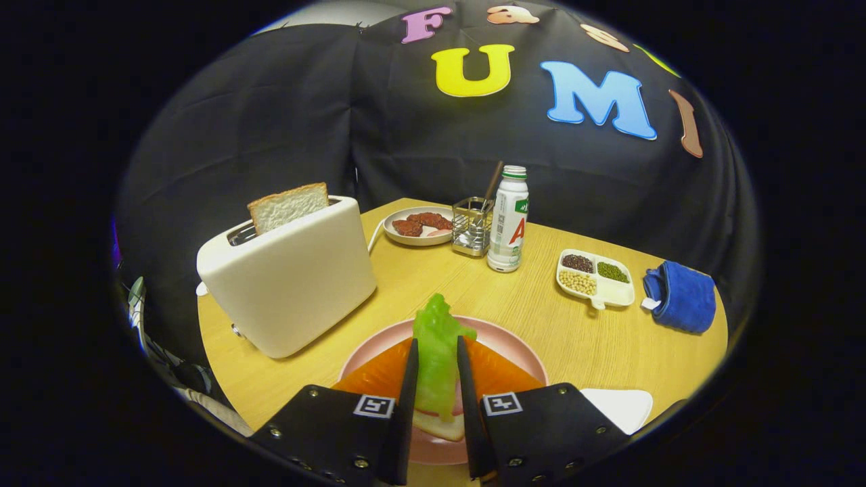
Input: If every pixel's x is replaced by image width minus x, does the bottle seen at 509,220 then sit to the left or right of the white toaster seen at 287,281?
Output: Left.
Input: Sweeping across the picture rightward, which of the white toaster seen at 287,281 or the bottle seen at 509,220 gets touched first?
Output: The white toaster.
Input: Which of the white toaster seen at 287,281 or the bottle seen at 509,220 would a ball rolled straight from the camera at constant speed take longer to hit, if aimed at each in turn?
Output: The bottle.
Input: With focus locked on the bottle seen at 509,220, does the white toaster seen at 287,281 sit behind the focus or in front of the focus?
Output: In front of the focus.
